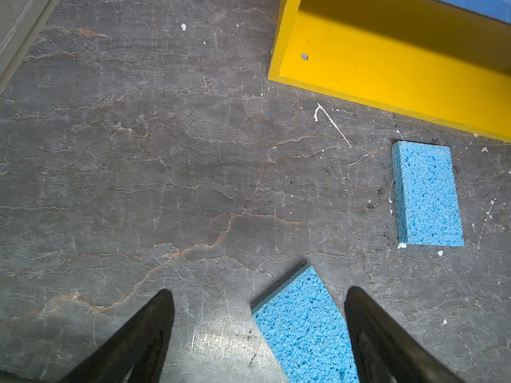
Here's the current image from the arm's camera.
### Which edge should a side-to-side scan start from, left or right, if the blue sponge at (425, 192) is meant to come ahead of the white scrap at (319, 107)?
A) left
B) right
B) right

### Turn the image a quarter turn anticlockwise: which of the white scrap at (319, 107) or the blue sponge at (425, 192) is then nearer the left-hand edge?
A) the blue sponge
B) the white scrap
B) the white scrap

